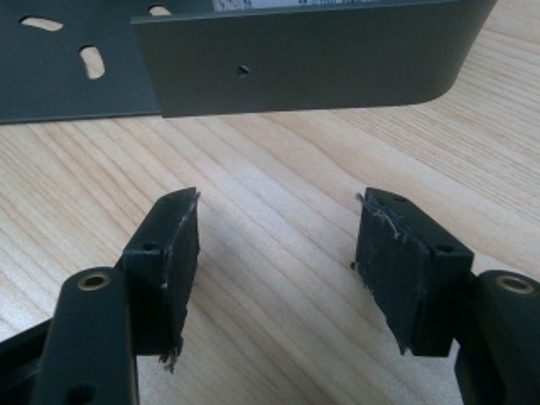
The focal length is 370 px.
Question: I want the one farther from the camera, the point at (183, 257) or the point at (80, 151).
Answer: the point at (80, 151)

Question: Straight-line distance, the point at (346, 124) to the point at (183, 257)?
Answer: around 0.087 metres

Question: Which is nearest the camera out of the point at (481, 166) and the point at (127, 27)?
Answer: the point at (481, 166)

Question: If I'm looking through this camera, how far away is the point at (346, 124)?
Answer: around 0.139 metres

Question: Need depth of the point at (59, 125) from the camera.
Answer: around 0.139 metres

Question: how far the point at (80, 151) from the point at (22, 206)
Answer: around 0.028 metres

